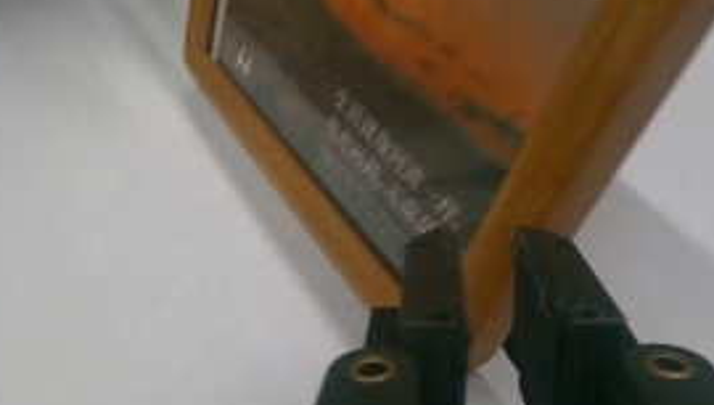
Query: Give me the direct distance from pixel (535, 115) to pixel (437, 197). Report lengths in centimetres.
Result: 3.1 cm
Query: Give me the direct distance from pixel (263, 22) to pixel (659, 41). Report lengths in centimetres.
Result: 13.1 cm
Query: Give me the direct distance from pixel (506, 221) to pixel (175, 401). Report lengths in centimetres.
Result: 10.4 cm
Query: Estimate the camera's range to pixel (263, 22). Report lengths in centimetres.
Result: 19.8 cm
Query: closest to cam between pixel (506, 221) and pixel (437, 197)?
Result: pixel (506, 221)
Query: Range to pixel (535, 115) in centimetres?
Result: 12.1 cm
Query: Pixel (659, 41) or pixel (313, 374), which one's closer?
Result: pixel (659, 41)
